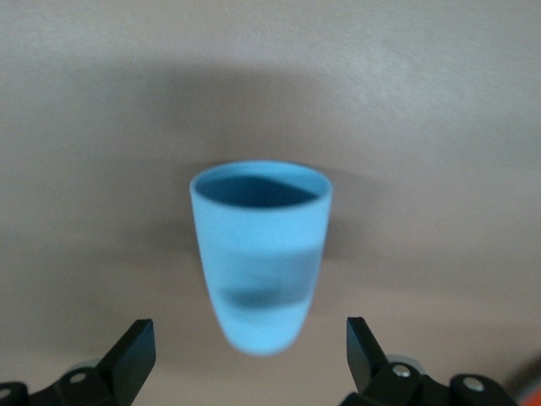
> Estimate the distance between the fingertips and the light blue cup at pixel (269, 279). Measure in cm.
2.4 centimeters
